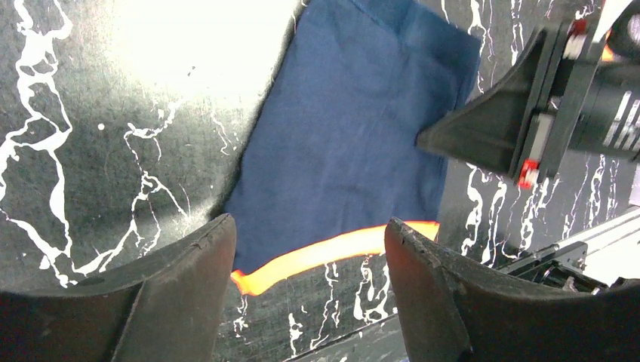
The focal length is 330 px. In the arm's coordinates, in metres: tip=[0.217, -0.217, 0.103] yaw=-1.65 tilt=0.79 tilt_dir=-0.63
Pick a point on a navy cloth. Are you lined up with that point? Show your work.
Navy cloth: at (376, 75)
Spot straight below the gripper: (255, 186)
Offset right in the picture ≈ 0.094 m
Offset up in the picture ≈ 0.076 m
Picture right, in the arm's axes = (cos(yaw), sin(yaw)) = (cos(-1.65), sin(-1.65)) = (-0.079, -0.997)
Picture up, in the arm's axes = (-sin(yaw), cos(yaw)) = (0.997, -0.079)
Move = offset right · picture right + offset up · picture up = 0.094 · (-0.079, -0.997) + 0.076 · (0.997, -0.079) = (0.068, -0.100) m
New position = tip + move = (0.217, -0.217) + (0.068, -0.100) = (0.285, -0.317) m
Length of the move = √(0.068² + (-0.100)²) = 0.121 m
Lined up (within 0.02 m)? 0.121 ≥ 0.02, so no
